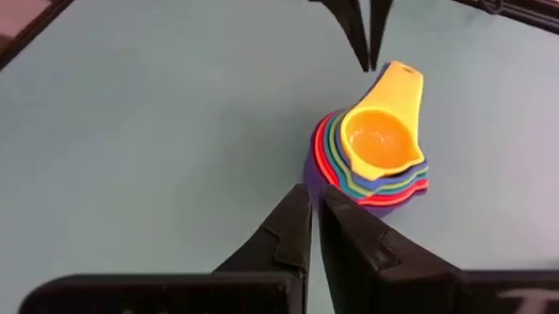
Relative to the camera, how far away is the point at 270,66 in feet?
1.115

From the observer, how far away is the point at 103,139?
275 mm

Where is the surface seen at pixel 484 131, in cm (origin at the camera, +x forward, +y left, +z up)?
(34.1, -20.7, 2.6)

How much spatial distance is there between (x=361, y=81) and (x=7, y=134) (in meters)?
0.306

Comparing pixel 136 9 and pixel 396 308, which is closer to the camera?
pixel 396 308

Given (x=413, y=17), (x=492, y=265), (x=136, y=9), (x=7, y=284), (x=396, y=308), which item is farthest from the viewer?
(x=413, y=17)

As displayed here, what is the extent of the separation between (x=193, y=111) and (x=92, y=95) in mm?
84

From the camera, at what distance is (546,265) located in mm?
280

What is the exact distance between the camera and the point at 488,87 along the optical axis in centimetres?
37.3

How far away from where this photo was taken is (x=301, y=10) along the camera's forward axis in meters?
0.391

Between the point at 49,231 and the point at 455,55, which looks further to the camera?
the point at 455,55

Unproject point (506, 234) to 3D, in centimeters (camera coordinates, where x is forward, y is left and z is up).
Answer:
(28.8, -19.1, -6.5)

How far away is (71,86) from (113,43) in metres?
0.060

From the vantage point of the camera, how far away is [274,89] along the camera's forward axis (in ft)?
1.069

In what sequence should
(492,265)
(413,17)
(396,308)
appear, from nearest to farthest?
(396,308)
(492,265)
(413,17)

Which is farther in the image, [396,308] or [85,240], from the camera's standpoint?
[85,240]

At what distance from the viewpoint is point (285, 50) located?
35.4 cm

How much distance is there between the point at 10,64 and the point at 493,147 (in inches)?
17.54

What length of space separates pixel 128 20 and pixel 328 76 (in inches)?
8.13

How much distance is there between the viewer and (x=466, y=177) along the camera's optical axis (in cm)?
31.0

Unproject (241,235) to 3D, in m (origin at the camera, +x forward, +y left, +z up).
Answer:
(0.254, 0.027, -0.057)

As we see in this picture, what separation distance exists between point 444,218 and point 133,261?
24.1 cm

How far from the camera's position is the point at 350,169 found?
21.8 centimetres
